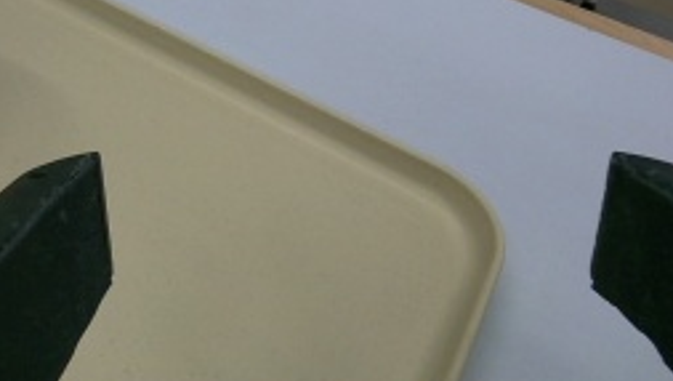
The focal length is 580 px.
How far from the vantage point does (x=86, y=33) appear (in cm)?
24.9

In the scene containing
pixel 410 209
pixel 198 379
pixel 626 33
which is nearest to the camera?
pixel 198 379

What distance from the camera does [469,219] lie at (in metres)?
0.21

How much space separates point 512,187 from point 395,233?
0.07 m

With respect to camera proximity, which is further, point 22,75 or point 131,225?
point 22,75

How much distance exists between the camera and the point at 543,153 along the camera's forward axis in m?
0.26

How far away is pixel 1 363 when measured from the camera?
63 mm

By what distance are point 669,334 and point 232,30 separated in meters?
0.24

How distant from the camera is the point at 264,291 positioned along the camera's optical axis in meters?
0.17

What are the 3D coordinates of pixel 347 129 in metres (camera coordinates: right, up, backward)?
(0.004, 0.024, -0.226)

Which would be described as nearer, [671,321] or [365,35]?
[671,321]

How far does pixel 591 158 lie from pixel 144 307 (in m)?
0.21

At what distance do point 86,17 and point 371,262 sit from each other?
17.4 cm

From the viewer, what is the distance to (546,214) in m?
0.23

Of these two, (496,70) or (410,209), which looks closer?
(410,209)

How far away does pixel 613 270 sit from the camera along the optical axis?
97 mm

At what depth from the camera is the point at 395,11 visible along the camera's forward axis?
336 mm

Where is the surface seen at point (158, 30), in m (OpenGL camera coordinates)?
(-0.079, 0.070, -0.246)

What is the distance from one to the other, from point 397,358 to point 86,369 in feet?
0.27

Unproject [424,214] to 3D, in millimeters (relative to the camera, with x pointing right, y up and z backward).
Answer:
(31, -8, -213)

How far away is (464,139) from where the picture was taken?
0.846 feet

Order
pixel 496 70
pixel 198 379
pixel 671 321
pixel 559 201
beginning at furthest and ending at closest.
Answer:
pixel 496 70 → pixel 559 201 → pixel 198 379 → pixel 671 321

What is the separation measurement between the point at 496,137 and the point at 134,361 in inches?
7.18
